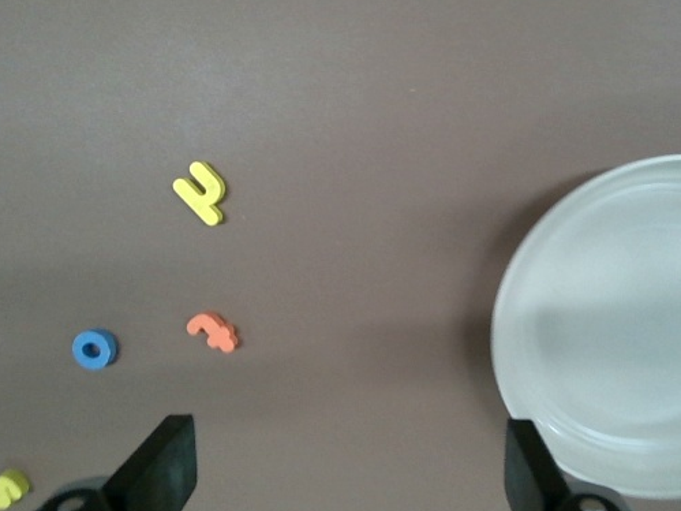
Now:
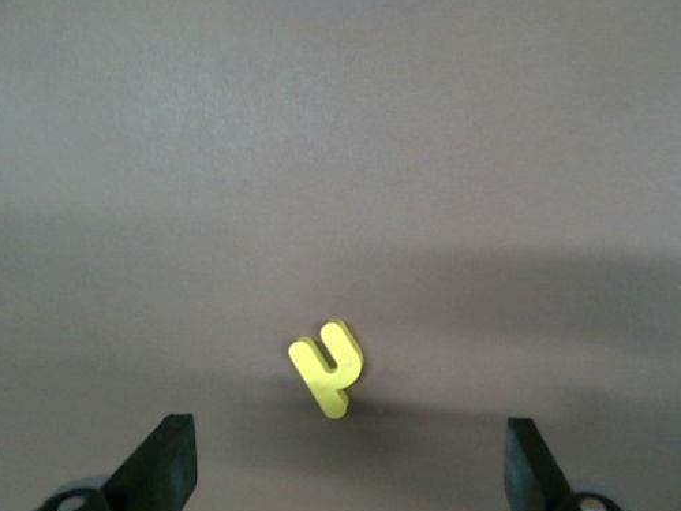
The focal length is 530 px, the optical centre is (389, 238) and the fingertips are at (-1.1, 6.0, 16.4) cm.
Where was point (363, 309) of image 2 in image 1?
[219, 151]
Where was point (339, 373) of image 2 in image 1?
[208, 194]
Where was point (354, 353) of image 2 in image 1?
[214, 179]
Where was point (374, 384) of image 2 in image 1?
[236, 199]
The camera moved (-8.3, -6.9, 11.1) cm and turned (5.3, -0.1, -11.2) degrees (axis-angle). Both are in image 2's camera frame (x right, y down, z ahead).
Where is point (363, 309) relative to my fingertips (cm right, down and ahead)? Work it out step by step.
Same point in image 1: (219, 151)
Lens distortion: small
With the camera's turn undone = (219, 151) rotated by (-5.3, 0.1, 11.2) degrees = (237, 170)
Disparity in y = 170 - 309 = -139 px
Pixels from centre = 170 - 238 = -68 px
Depth = (focal length * move down - pixels from centre * move ahead) / disparity = (530 * (-6.9) - (-68) * 11.1) / (-139) = (-3657 - (-754.8)) / (-139) = -2902.2 / (-139) = 20.9 cm
Right of the camera = (x - centre x) * depth / focal length = (363 - 389) * 20.9 / 530 = -1.0 cm
Down from the camera = (y - centre y) * depth / focal length = (309 - 238) * 20.9 / 530 = 2.8 cm
Offset = (right, down, depth) - fingertips = (-1.0, 2.8, 20.9) - (-1.1, 6.0, 16.4) = (0.1, -3.2, 4.5) cm
Between the fingers? no
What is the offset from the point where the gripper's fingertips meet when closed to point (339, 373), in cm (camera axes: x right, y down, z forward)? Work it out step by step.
Same point in image 1: (208, 194)
Lens distortion: small
With the camera's turn undone = (208, 194) rotated by (-5.3, 0.1, 11.2) degrees = (217, 209)
Disparity in y = 209 - 373 = -164 px
Pixels from centre = 209 - 238 = -29 px
Depth = (focal length * move down - pixels from centre * move ahead) / disparity = (530 * (-6.9) - (-29) * 11.1) / (-164) = (-3657 - (-321.9)) / (-164) = -3335.1 / (-164) = 20.3 cm
Right of the camera = (x - centre x) * depth / focal length = (339 - 389) * 20.3 / 530 = -1.9 cm
Down from the camera = (y - centre y) * depth / focal length = (373 - 238) * 20.3 / 530 = 5.2 cm
Offset = (right, down, depth) - fingertips = (-1.9, 5.2, 20.3) - (-1.1, 6.0, 16.4) = (-0.8, -0.8, 3.9) cm
Between the fingers? no
